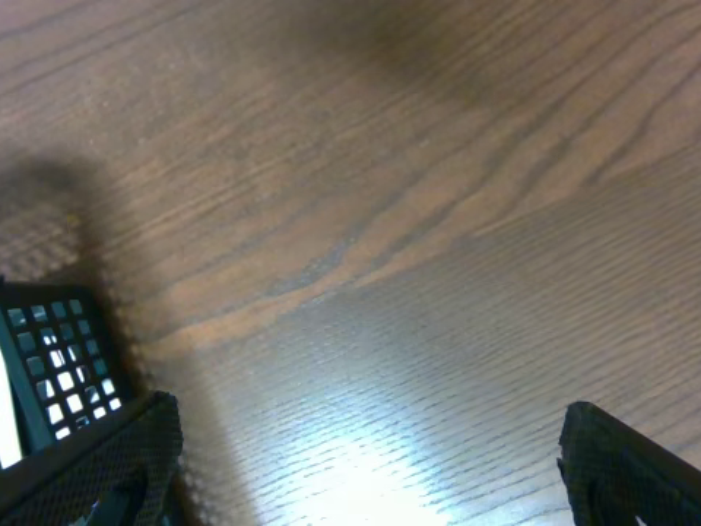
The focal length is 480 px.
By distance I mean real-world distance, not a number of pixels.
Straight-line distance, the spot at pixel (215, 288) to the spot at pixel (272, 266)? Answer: 3.8 centimeters
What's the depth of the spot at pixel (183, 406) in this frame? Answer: 29.5 centimeters
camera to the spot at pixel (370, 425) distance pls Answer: 28.1 centimeters
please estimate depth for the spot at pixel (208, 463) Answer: 29.4 centimeters
